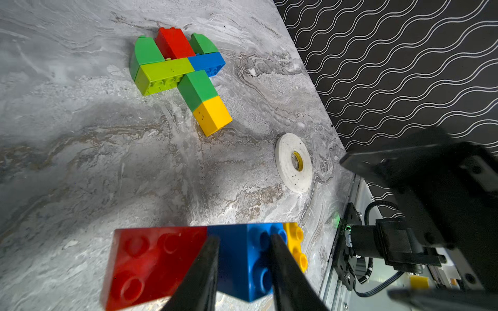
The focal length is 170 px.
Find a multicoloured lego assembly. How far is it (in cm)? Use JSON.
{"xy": [170, 62], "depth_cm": 20.4}
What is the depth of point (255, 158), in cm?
29.8
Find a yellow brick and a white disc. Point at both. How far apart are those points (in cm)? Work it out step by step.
Yellow brick: pixel (211, 114), depth ≈ 22.5 cm
White disc: pixel (296, 178), depth ≈ 34.4 cm
Difference in the image plane ≈ 17.4 cm
Depth difference = 34.4 - 22.5 = 11.9 cm
Total distance = √(difference in the image plane² + depth difference²) = √(17.4² + 11.9²) = 21.1 cm
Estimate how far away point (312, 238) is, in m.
0.341
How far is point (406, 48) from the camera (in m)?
0.458
